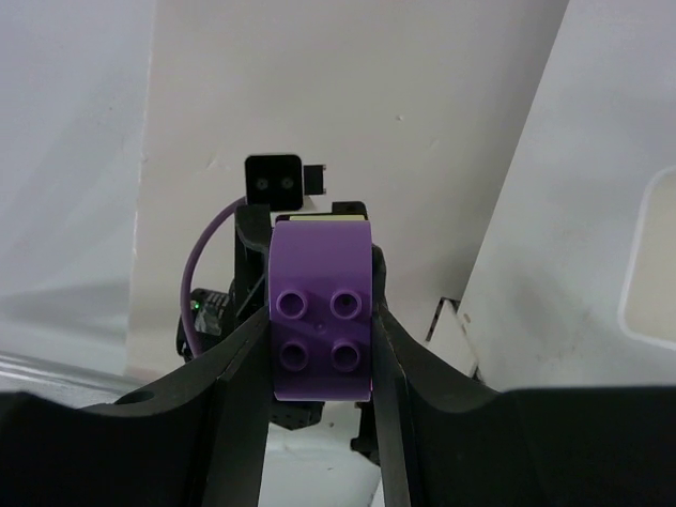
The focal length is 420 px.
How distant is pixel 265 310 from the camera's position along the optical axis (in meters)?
0.134

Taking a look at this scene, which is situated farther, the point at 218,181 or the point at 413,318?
the point at 413,318

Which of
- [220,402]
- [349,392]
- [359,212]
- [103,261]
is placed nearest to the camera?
[220,402]

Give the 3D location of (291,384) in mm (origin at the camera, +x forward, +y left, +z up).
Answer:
(131, 14, -41)

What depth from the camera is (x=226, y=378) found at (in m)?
0.082

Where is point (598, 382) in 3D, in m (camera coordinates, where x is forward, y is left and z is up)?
(0.328, -0.205, -0.102)

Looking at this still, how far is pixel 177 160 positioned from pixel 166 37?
17.4cm

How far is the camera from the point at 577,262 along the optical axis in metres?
0.392

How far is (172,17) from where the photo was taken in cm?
59.9

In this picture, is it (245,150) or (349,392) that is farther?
(245,150)

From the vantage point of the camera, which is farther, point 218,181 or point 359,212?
point 218,181

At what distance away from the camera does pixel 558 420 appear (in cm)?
3.2

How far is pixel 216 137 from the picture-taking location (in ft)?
2.143

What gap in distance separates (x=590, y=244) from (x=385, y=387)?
0.359 metres

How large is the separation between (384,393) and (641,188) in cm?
33.6

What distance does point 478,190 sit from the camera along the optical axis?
686 mm

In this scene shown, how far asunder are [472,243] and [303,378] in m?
0.636

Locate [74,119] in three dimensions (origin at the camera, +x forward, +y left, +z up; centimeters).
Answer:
(63.4, 39.8, 20.3)

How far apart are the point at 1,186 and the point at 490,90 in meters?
0.775

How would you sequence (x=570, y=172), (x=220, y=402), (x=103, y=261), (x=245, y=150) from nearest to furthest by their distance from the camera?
1. (x=220, y=402)
2. (x=570, y=172)
3. (x=245, y=150)
4. (x=103, y=261)

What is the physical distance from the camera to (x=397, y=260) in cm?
73.4

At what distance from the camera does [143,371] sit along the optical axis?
0.782 metres

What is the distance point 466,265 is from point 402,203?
160 mm
